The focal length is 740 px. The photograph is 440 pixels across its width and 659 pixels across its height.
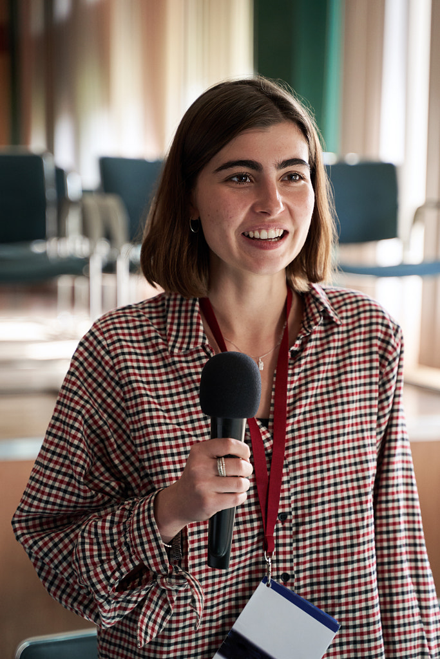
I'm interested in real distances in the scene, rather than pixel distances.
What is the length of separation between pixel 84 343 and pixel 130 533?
11.1 inches

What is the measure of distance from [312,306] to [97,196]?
236cm

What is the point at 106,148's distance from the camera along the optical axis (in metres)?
7.78

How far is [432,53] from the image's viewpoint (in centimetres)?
348

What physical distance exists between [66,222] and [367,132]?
5.75ft

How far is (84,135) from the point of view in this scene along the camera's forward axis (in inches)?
322

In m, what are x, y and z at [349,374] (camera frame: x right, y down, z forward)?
(0.20, 0.07, 1.11)

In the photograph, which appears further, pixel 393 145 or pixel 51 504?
pixel 393 145

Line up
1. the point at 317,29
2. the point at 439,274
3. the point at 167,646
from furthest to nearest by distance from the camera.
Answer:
1. the point at 317,29
2. the point at 439,274
3. the point at 167,646

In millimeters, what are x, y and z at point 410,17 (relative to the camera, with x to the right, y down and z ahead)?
(954, -1562, 3699)

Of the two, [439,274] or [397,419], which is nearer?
[397,419]

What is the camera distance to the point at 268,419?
1.07 m

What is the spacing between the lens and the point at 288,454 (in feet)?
3.51

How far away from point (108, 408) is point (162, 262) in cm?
25

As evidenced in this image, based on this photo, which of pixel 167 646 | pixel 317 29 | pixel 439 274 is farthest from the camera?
pixel 317 29

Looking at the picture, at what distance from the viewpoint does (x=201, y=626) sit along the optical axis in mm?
1037

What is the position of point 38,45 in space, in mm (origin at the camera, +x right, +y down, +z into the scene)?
(-2249, -3520, 9148)

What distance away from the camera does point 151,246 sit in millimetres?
1189

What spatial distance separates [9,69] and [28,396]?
26.6 feet

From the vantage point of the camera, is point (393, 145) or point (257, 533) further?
point (393, 145)

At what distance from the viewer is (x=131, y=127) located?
7.22 metres

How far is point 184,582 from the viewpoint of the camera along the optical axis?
0.97 metres

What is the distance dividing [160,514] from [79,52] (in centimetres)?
816
